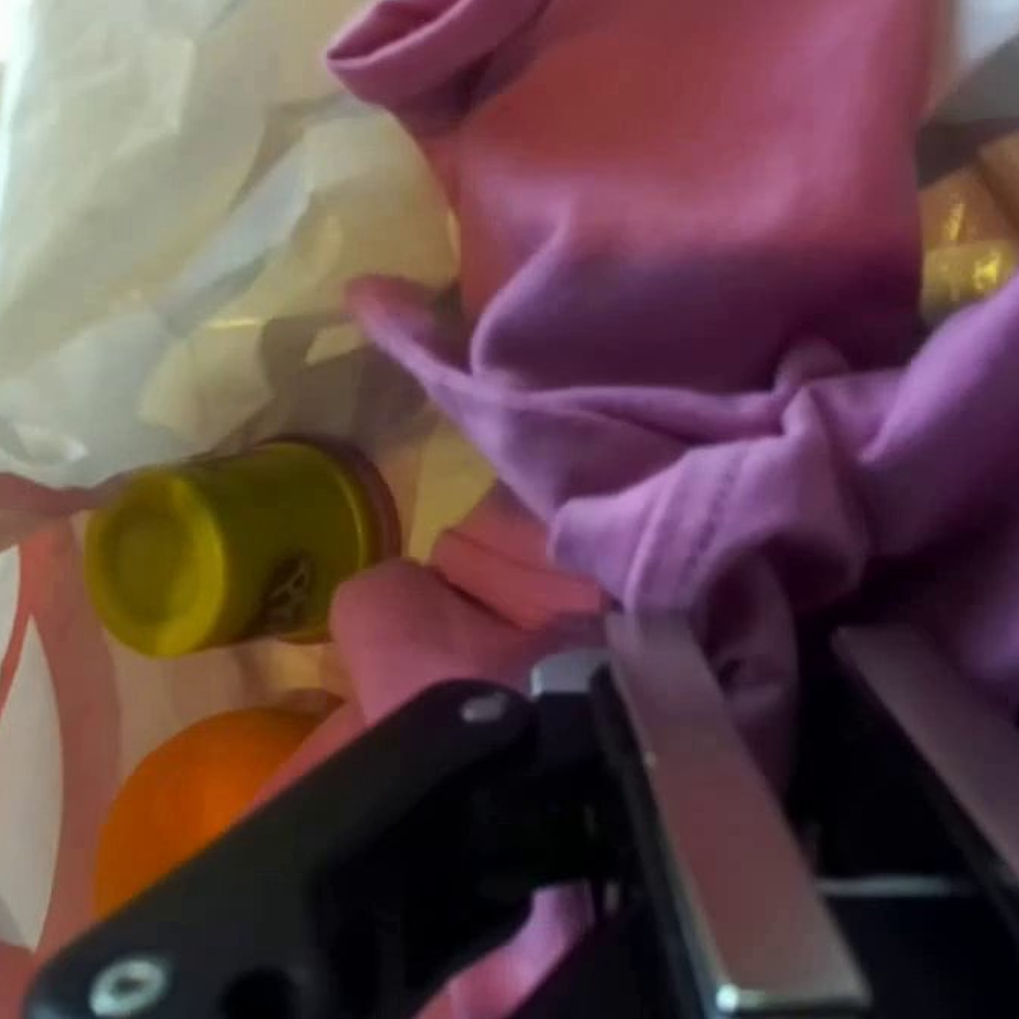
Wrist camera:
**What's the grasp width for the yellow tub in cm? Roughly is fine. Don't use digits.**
four centimetres

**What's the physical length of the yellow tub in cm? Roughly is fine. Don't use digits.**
seven centimetres

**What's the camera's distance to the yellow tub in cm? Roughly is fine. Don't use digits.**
twenty-two centimetres

